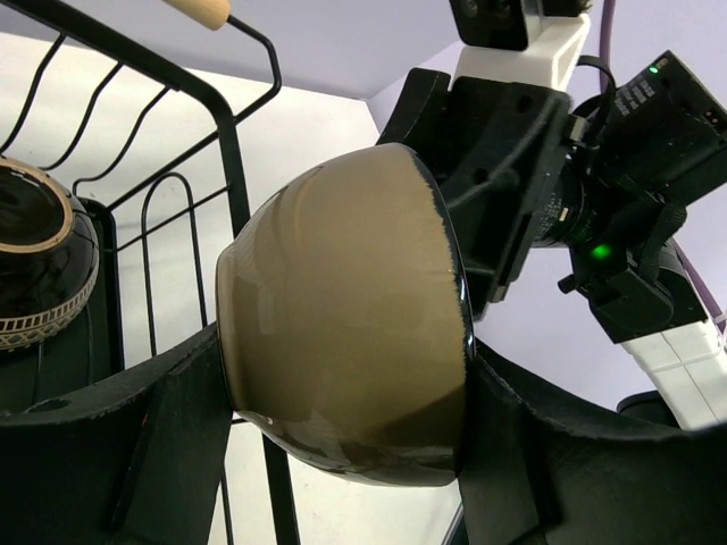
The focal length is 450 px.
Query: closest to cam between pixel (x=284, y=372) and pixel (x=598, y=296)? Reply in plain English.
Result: Between pixel (x=598, y=296) and pixel (x=284, y=372), the nearer to the camera turns out to be pixel (x=284, y=372).
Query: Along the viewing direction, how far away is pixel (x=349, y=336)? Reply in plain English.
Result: The scene depth at pixel (x=349, y=336) is 9.9 centimeters.
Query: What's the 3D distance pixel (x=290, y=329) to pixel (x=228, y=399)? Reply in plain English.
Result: As the crow flies, pixel (x=290, y=329) to pixel (x=228, y=399) is 3.2 centimeters.
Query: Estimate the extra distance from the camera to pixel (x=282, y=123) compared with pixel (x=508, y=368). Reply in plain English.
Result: The extra depth of pixel (x=282, y=123) over pixel (x=508, y=368) is 53.6 centimeters.
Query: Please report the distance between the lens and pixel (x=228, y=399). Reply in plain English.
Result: Pixel (x=228, y=399) lies at roughly 12.1 centimeters from the camera.
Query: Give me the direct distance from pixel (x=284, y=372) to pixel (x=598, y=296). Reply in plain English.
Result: The actual distance between pixel (x=284, y=372) and pixel (x=598, y=296) is close to 23.6 centimeters.
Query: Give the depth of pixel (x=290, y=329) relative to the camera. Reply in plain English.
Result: Pixel (x=290, y=329) has a depth from the camera of 10.5 centimeters.
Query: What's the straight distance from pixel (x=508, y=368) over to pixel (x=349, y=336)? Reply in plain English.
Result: The Euclidean distance from pixel (x=508, y=368) to pixel (x=349, y=336) measures 3.7 centimeters.
